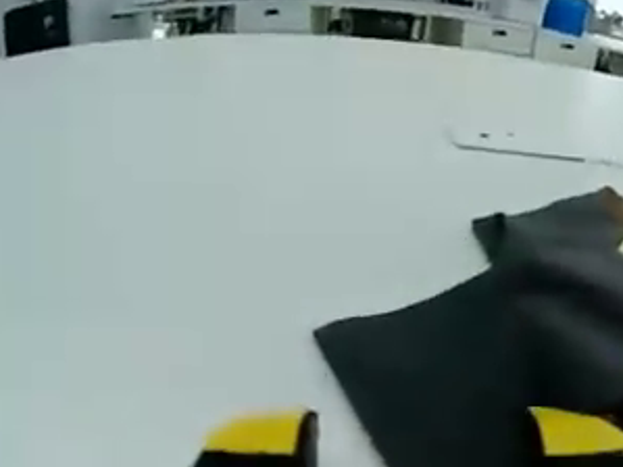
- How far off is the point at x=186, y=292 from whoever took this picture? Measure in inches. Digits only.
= 8.1
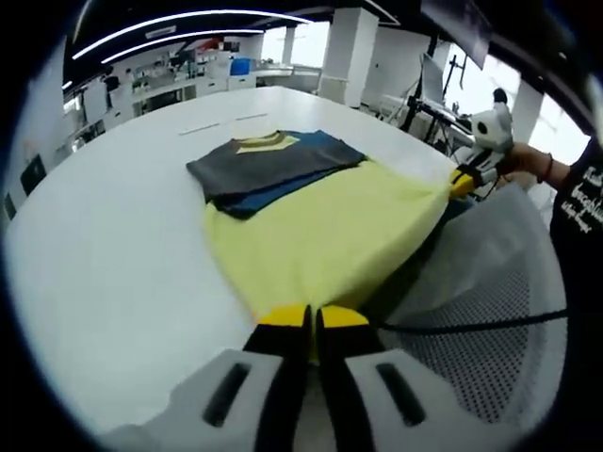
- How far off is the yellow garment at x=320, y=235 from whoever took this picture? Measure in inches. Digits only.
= 8.1
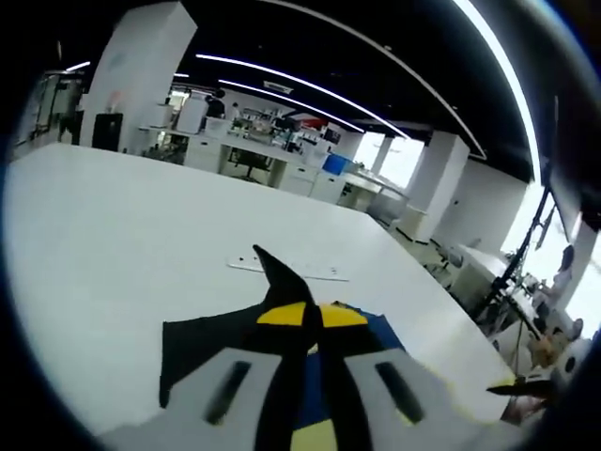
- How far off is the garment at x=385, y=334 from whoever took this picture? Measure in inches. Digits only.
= 12.7
